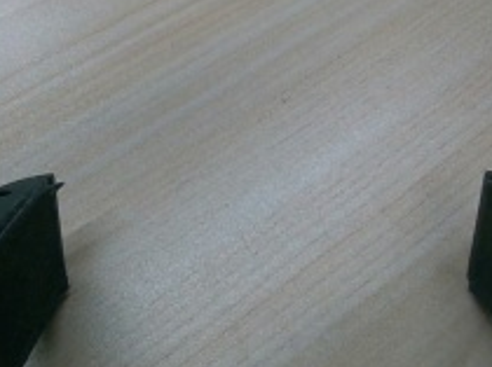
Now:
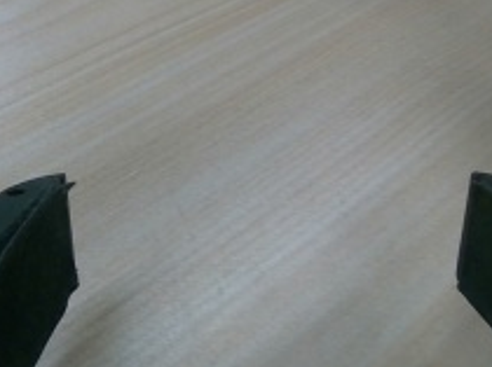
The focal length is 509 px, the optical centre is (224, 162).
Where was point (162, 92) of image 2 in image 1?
[215, 72]
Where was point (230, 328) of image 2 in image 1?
out of view
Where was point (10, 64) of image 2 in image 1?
[33, 36]
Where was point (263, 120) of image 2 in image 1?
[339, 110]
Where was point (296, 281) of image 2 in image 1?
[383, 327]
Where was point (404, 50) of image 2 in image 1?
out of view
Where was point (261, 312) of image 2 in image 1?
out of view
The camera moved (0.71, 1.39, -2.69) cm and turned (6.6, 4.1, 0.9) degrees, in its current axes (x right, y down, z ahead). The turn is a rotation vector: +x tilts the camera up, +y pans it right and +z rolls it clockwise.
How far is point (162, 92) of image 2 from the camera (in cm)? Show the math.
Match in image 1: (215, 72)
Lens distortion: small
Without the rotation = (215, 72) rotated by (-6.6, -4.1, -0.9) degrees = (178, 132)
Disparity in y = 132 - 92 = 40 px
Pixels from centre = 132 - 162 = -30 px
Depth = (focal length * move down - pixels from centre * move ahead) / disparity = (509 * 1.39 - (-30) * (-2.69)) / 40 = (707.51 - 80.7) / 40 = 626.81 / 40 = 15.7 cm
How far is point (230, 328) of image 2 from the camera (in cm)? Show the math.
Match in image 1: out of view, so can't triangulate
Depth by eye ~ 11.4 cm
